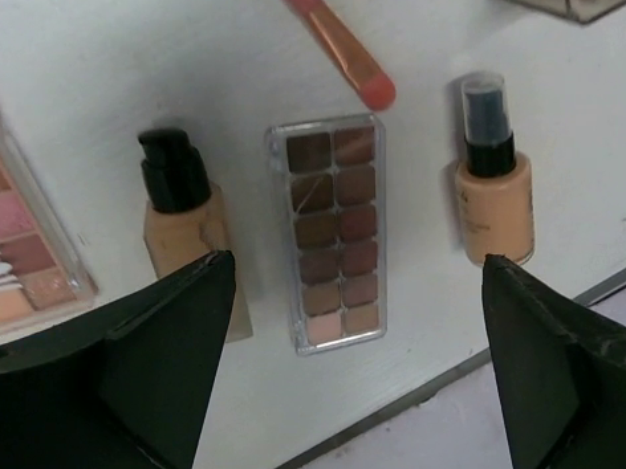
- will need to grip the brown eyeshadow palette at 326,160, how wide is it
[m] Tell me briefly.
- About 0.050 m.
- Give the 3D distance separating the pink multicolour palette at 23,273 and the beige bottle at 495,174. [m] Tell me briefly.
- Somewhere around 0.209 m.
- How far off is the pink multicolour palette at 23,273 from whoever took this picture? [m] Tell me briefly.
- That's 0.214 m.
